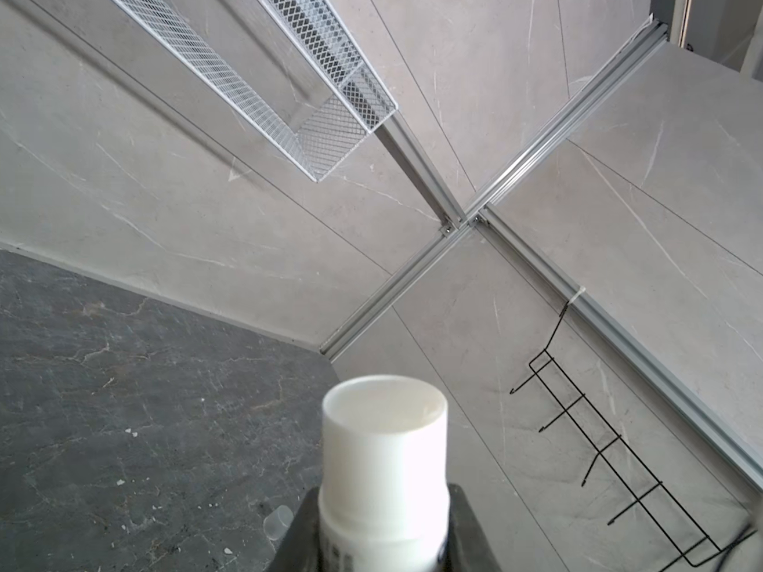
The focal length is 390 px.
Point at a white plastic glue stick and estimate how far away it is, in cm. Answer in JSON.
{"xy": [384, 491], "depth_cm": 6.2}
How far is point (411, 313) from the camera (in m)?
0.89
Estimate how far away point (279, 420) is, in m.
0.60
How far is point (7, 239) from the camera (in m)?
0.43
